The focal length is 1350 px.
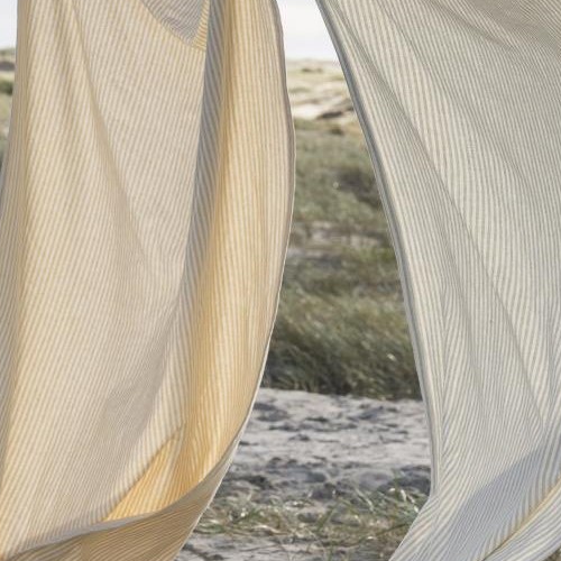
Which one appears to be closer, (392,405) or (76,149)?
(76,149)

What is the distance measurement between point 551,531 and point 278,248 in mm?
812

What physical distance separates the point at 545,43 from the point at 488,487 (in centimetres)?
76

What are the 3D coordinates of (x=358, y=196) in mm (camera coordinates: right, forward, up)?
(981, 17055, 1055)

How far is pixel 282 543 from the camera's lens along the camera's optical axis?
5120mm

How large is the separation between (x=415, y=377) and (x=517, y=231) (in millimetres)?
5497

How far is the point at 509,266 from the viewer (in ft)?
7.81

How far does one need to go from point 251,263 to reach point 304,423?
432 centimetres

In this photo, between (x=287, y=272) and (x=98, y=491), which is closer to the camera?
(x=98, y=491)

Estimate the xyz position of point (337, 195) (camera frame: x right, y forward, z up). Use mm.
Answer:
(687, 16432, 1030)

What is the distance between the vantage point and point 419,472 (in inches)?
234

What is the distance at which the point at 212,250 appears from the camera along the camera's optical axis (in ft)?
8.70

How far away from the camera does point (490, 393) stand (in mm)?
2383

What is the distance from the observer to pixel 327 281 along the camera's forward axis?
10.9 metres

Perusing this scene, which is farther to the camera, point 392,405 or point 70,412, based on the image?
point 392,405

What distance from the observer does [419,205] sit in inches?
97.0

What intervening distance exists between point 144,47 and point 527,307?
3.39ft

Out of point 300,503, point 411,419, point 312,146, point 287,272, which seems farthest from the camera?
point 312,146

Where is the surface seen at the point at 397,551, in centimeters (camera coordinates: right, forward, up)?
(19, 223, -44)

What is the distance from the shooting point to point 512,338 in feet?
7.77

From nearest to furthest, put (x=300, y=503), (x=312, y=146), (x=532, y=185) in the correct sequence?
(x=532, y=185) < (x=300, y=503) < (x=312, y=146)

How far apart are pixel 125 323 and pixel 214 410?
0.30m

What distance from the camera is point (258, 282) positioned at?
2.67 metres
